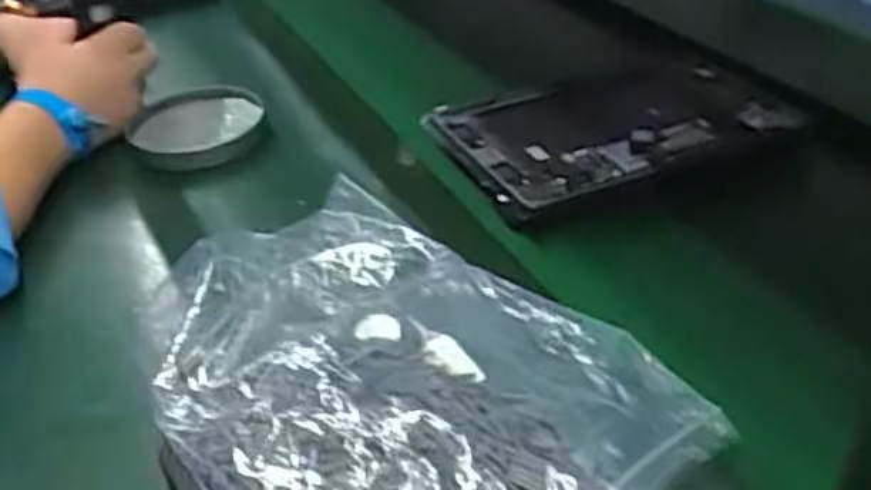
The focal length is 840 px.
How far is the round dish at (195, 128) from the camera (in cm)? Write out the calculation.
Opposite edges: (125, 141), (265, 110)
True span ~ 12.3 cm
Span in the image = sqrt((265 - 125)**2 + (141 - 110)**2) = 143 px
Depth = focal length * true span / span in the image = 840 * 12.3 / 143 = 72.3 cm
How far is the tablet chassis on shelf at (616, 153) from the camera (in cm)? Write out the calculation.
Opposite edges: (464, 170), (800, 108)
True span ~ 26.9 cm
Span in the image = sqrt((800 - 464)**2 + (170 - 108)**2) = 342 px
Depth = focal length * true span / span in the image = 840 * 26.9 / 342 = 66.1 cm
